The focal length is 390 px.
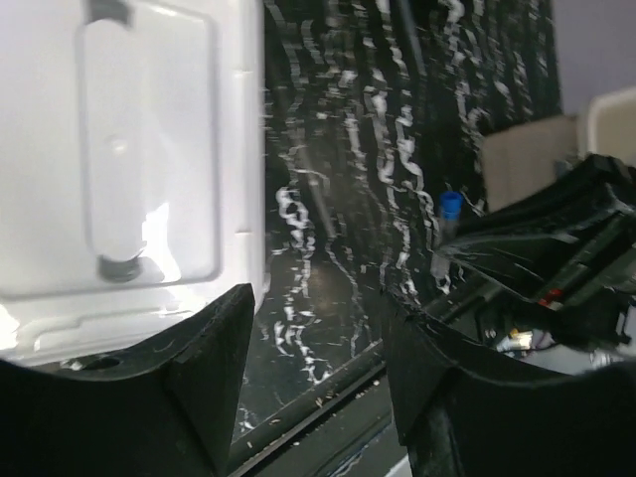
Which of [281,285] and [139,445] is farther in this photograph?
[281,285]

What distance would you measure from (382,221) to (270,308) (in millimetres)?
162

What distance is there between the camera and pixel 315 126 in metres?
0.38

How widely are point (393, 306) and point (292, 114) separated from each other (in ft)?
0.91

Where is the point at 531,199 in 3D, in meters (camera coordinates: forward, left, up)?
(0.285, -0.157, 0.032)

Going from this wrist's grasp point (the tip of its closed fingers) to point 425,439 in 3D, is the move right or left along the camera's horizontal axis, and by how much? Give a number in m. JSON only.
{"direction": "right", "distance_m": 0.026}

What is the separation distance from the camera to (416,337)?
0.309ft

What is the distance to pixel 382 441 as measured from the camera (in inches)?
17.94

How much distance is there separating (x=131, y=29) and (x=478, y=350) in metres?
0.31

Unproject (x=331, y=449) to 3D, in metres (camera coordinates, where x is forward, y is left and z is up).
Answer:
(0.417, -0.013, -0.225)

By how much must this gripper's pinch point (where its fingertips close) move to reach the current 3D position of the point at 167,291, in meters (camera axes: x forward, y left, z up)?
(0.152, 0.117, -0.019)

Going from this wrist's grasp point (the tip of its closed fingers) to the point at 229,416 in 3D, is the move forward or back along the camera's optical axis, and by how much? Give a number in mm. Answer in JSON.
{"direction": "back", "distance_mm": 35}

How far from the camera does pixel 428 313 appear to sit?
498 mm

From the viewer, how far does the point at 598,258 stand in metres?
0.25

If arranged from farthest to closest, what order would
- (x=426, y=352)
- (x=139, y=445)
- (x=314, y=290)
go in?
1. (x=314, y=290)
2. (x=426, y=352)
3. (x=139, y=445)

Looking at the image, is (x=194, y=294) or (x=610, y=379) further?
(x=194, y=294)

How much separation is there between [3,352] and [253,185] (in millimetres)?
206

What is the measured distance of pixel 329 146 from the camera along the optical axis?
38.8cm

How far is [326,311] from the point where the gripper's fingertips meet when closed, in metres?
0.26

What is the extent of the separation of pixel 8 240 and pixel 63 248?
30mm

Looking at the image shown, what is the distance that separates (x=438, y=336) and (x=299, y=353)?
1.014 ft

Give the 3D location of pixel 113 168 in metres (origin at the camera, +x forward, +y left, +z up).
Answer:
(0.277, 0.148, 0.053)

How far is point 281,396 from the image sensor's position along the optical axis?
0.38 metres

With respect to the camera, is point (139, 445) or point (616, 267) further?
point (616, 267)

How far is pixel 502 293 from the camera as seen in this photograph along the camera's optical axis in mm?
579

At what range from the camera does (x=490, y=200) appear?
0.54m

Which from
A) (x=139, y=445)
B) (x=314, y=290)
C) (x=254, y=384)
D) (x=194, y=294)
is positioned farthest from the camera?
(x=314, y=290)
